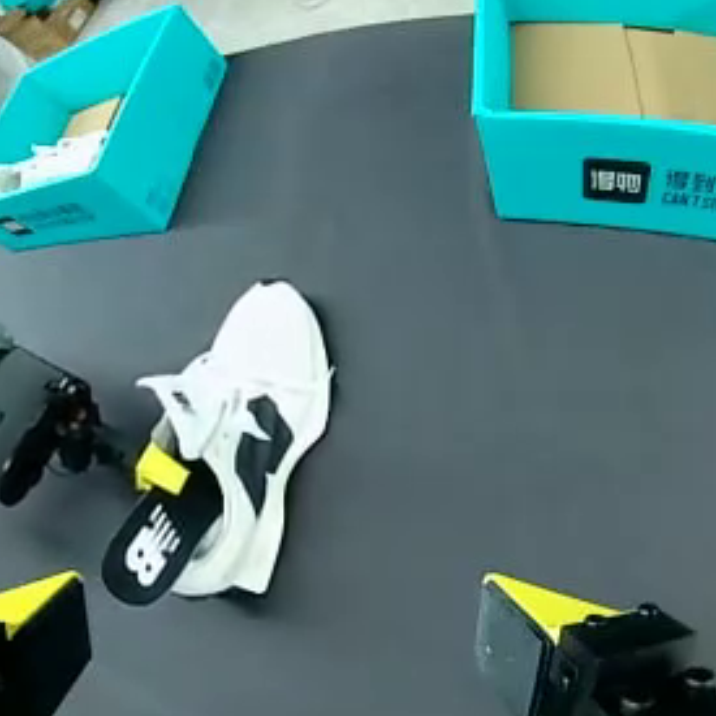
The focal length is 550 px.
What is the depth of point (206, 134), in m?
0.683
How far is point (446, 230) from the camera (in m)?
0.487
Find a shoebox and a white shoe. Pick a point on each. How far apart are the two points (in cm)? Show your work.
Shoebox: at (154, 63), depth ≈ 58.6 cm
White shoe: at (248, 407), depth ≈ 44.1 cm
Difference across the image ≈ 44.0 cm
Depth difference = 58.6 - 44.1 = 14.5 cm
Total distance = sqrt(difference across the image^2 + depth difference^2) = sqrt(44.0^2 + 14.5^2) = 46.3 cm
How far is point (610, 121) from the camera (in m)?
0.301
